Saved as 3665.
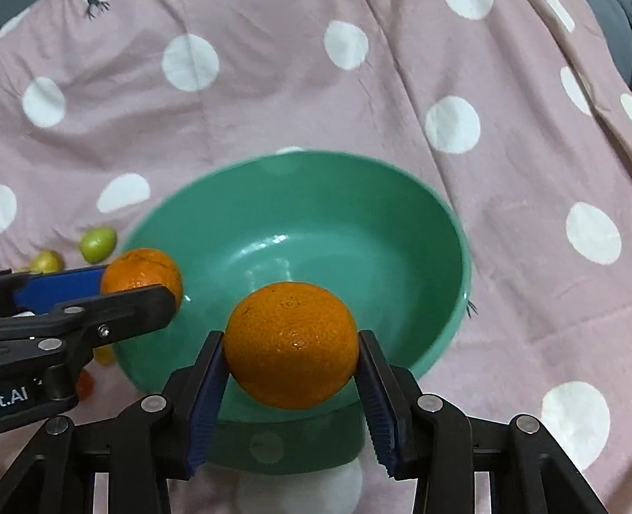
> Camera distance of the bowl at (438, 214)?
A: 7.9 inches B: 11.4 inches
A: 7.9 inches
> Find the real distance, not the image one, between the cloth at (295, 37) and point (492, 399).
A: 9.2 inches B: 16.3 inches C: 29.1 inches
B: 16.3 inches
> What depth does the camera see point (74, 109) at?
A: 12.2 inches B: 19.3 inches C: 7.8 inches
A: 12.2 inches
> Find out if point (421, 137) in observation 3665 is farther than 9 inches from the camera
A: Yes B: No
A: Yes
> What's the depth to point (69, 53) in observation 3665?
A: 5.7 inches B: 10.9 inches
B: 10.9 inches
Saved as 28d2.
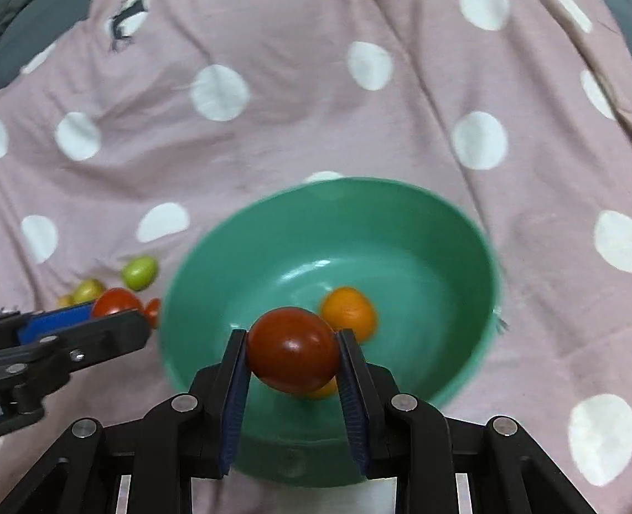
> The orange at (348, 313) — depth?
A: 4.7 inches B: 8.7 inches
B: 8.7 inches
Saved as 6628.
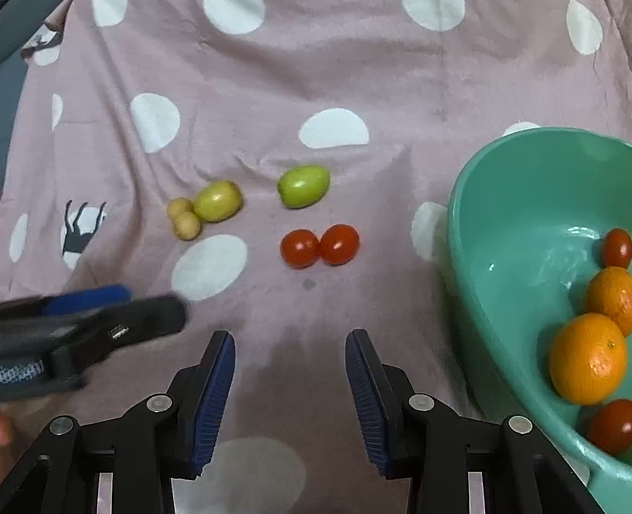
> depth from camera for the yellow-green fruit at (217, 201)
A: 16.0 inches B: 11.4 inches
B: 11.4 inches
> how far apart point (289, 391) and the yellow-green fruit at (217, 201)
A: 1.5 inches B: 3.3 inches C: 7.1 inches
C: 7.1 inches
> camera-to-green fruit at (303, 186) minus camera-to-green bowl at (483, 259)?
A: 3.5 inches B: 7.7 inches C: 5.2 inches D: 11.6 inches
A: 3.5 inches
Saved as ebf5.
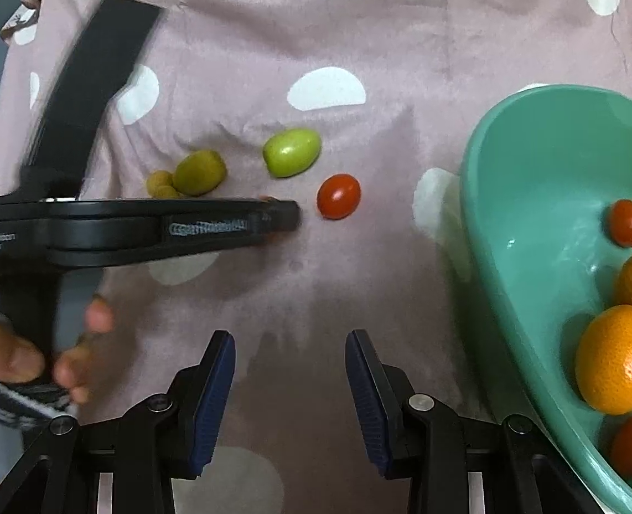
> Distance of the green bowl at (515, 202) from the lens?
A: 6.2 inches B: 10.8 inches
A: 6.2 inches
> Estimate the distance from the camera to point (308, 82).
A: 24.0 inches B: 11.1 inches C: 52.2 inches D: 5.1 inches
B: 11.1 inches
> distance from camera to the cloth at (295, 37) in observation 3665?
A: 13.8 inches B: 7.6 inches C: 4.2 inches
A: 13.8 inches
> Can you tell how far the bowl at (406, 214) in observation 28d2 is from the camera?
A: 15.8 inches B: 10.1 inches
B: 10.1 inches
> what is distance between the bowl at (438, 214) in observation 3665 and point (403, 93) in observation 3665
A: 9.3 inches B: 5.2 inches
A: 9.3 inches
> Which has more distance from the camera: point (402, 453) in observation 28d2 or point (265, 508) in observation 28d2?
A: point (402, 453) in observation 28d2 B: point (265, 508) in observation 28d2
B: point (265, 508) in observation 28d2
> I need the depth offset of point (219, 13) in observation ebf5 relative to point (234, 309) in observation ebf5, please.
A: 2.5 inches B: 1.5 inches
A: 2.5 inches
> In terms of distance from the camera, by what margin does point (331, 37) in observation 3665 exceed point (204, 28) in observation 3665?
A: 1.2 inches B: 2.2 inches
B: 2.2 inches
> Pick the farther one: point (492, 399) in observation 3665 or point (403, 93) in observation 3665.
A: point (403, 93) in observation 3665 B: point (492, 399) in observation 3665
A: point (403, 93) in observation 3665
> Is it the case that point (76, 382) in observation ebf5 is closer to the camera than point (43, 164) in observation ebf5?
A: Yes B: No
B: No
